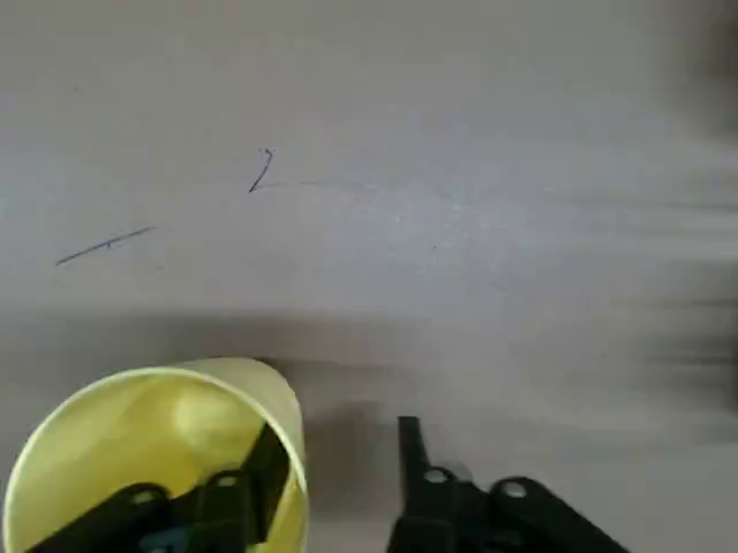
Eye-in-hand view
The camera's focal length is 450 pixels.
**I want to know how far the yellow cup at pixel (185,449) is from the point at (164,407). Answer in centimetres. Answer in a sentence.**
I'd say 2.2 centimeters.

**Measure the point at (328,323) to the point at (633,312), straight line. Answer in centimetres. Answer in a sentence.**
I'd say 14.0 centimeters.

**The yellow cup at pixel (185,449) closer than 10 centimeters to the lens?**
No

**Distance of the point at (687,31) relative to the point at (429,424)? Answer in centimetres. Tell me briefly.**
About 21.7 centimeters apart.

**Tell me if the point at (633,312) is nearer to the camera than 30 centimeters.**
Yes

